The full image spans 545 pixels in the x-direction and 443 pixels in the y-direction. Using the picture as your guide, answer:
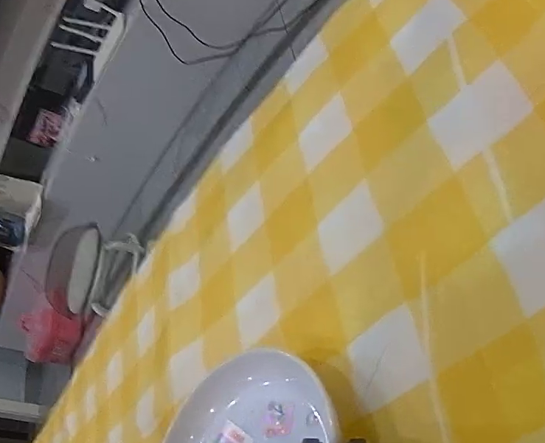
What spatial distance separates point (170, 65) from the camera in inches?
58.41

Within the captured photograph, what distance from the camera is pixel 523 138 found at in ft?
0.478

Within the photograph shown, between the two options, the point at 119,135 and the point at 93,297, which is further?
the point at 119,135

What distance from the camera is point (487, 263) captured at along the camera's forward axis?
0.471 ft

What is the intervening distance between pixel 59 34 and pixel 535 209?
170.2cm

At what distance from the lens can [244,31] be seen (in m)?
1.429

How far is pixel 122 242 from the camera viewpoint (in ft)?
4.802

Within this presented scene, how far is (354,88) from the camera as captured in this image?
0.225 meters

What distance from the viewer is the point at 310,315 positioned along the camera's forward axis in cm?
20.3

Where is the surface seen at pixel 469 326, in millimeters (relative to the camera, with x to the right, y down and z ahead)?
(54, 28, 142)

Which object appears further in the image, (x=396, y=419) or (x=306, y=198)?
(x=306, y=198)

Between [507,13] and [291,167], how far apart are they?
0.116 m

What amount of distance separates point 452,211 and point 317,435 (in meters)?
0.082

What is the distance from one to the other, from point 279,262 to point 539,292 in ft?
0.400

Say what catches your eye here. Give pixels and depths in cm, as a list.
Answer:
- white bowl (248, 407): 19.1 cm

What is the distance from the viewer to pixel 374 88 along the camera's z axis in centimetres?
21.3

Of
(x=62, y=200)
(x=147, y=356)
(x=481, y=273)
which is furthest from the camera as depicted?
(x=62, y=200)

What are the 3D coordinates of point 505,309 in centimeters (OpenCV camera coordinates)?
(6.1, 2.2, 13.4)
